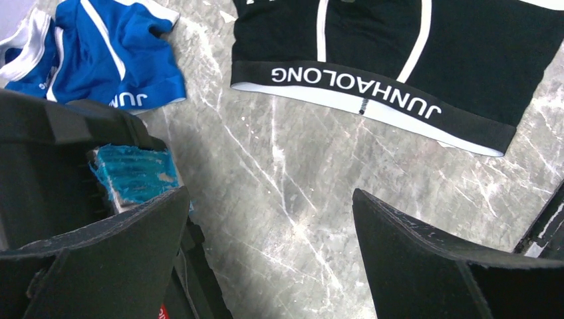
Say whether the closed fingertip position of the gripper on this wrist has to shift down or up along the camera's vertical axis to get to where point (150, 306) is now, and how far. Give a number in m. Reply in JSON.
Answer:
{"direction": "down", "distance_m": 0.038}

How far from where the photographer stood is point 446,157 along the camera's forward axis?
0.309 metres

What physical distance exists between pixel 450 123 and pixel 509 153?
0.068 metres

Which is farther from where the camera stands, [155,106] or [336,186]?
[155,106]

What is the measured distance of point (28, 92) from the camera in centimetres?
35.9

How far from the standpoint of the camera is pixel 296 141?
1.112ft

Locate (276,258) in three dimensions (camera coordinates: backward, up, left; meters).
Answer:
(-0.330, -0.112, 0.006)

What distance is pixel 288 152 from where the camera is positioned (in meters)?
0.339

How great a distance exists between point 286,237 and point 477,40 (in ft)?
0.995

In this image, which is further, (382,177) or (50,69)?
(50,69)

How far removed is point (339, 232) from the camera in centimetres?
32.1

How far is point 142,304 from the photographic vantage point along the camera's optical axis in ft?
0.335

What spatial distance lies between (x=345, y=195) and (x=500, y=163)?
16.5 centimetres

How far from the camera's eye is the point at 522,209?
0.292m

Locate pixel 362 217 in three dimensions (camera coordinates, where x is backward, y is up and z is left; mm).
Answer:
(-133, -26, -37)

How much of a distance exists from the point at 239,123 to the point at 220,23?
0.136m

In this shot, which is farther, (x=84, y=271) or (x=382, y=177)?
(x=382, y=177)

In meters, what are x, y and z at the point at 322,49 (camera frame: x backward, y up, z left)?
(-0.337, 0.131, -0.048)

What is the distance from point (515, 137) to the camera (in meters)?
0.299

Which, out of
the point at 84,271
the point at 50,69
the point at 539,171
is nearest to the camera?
the point at 84,271

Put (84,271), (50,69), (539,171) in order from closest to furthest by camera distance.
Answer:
1. (84,271)
2. (539,171)
3. (50,69)

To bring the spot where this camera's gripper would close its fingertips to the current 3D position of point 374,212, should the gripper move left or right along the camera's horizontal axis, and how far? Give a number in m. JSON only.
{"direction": "right", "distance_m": 0.044}

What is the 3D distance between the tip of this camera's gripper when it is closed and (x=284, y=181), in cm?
18.8

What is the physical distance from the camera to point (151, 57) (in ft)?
1.198

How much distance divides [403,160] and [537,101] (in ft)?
0.489

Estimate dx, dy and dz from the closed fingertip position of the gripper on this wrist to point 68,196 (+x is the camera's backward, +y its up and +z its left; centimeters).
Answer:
(-4.3, -0.6, 13.8)

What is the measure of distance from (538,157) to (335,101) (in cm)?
21.7
